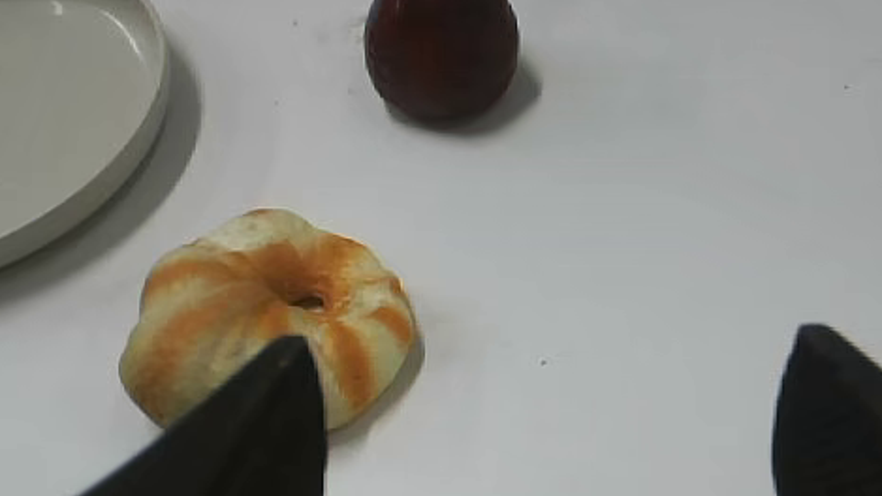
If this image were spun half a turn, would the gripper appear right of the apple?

no

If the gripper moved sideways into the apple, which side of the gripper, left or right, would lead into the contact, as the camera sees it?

left

